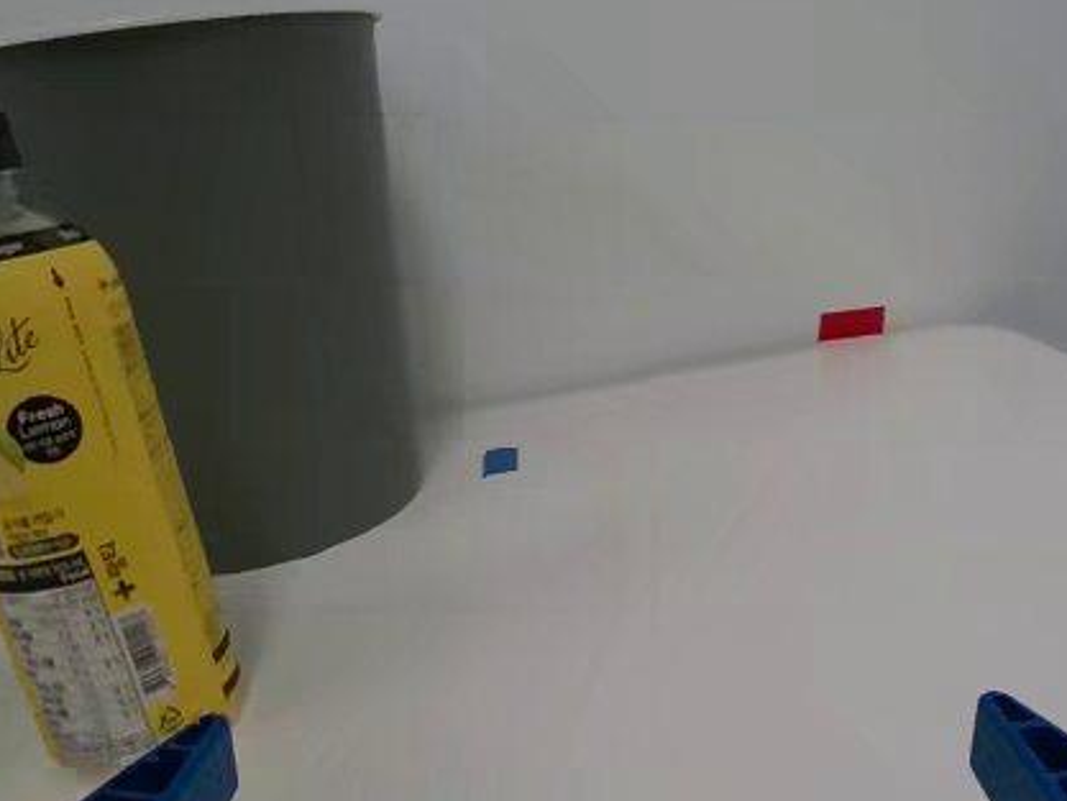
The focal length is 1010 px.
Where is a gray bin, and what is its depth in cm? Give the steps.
Location: (249, 216)
Edges: (182, 25), (234, 570)
Apparent size = √((234 − 182)² + (570 − 25)²) = 547 px
Physical size ≈ 22.7 cm
Distance from the camera = focal length × physical size ÷ apparent size = 1010 × 22.7 ÷ 547 = 41.9 cm
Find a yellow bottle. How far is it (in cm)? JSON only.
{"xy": [103, 589], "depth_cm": 29.6}
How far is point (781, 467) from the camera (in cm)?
48.0
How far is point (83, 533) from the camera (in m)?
0.289
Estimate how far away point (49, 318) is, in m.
0.273
